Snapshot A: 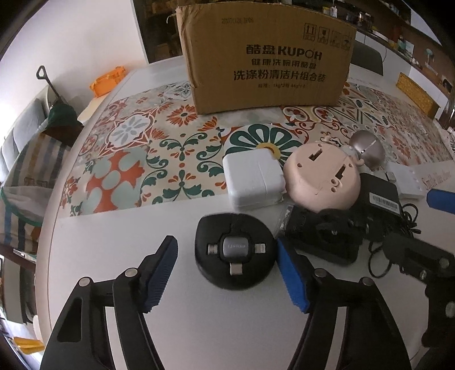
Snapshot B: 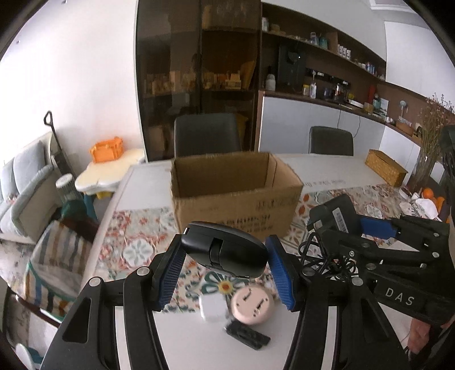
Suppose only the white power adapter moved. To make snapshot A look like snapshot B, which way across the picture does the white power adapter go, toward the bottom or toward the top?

toward the bottom

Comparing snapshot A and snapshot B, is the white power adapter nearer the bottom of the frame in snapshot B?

yes

